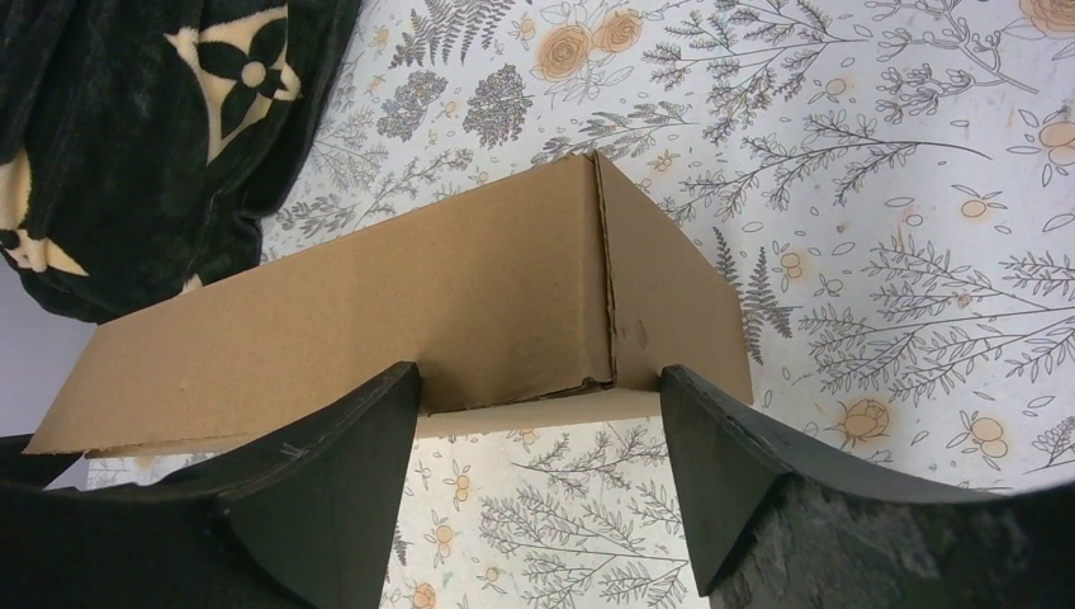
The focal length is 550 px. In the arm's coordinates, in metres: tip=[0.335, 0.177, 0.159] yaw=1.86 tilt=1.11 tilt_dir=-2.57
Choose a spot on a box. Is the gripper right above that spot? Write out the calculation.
Box: pixel (535, 286)
Where the gripper would land: (540, 378)
Offset right in the image ≈ 0.010 m
Offset up in the image ≈ 0.021 m
Image right, in the arm's axes = (cos(yaw), sin(yaw)) = (cos(1.86), sin(1.86)) = (-0.285, 0.958)
Image up, in the arm's axes = (-sin(yaw), cos(yaw)) = (-0.958, -0.285)
Move = offset right × image right + offset up × image up = 0.010 × (-0.285, 0.958) + 0.021 × (-0.958, -0.285) = (-0.023, 0.004) m
Goal = tip + move = (0.335, 0.177) + (-0.023, 0.004) = (0.312, 0.181) m
Distance to move = √((-0.023)² + 0.004²) = 0.023 m
Lined up (within 0.02 m)? 0.023 ≥ 0.02, so no
